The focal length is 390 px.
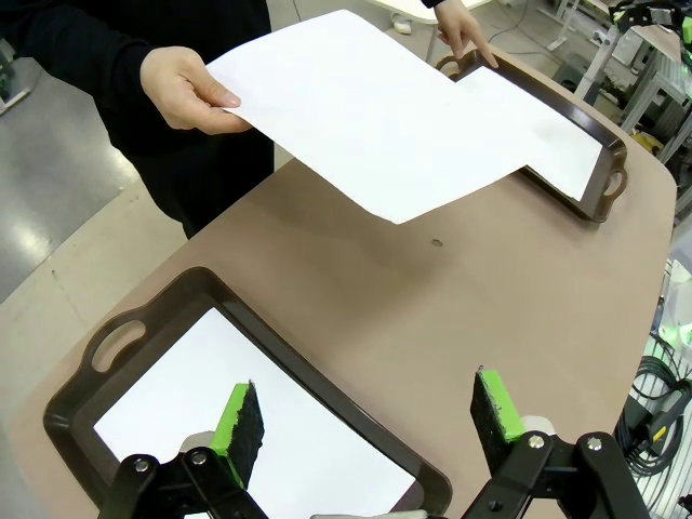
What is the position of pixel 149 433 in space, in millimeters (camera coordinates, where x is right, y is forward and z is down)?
(-216, 365, 186)

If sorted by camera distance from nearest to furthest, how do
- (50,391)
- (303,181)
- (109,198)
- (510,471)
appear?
1. (510,471)
2. (50,391)
3. (303,181)
4. (109,198)

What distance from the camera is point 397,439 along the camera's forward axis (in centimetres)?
37.0

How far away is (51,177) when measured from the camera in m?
1.638

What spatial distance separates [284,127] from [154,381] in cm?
30.9

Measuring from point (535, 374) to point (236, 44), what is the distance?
623 mm

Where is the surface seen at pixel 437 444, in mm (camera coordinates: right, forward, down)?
(102, 390, 199)

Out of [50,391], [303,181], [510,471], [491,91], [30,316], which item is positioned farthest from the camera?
[30,316]

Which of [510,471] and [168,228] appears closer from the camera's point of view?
[510,471]

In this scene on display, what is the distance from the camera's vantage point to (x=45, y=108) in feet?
6.260

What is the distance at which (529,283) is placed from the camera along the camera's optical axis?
492 mm

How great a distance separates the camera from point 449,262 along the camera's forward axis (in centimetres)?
49.8

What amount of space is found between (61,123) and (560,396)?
2681 mm

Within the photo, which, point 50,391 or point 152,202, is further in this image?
point 152,202

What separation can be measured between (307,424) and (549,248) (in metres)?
0.415

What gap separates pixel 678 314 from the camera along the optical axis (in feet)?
2.088

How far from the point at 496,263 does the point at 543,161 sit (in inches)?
9.50

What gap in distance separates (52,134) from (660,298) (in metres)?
2.843

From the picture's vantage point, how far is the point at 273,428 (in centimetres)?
38.2

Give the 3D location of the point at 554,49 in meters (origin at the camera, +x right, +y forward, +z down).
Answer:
(1.645, 2.422, -1.694)

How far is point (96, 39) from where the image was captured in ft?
1.066

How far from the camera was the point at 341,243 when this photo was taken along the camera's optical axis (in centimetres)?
49.9
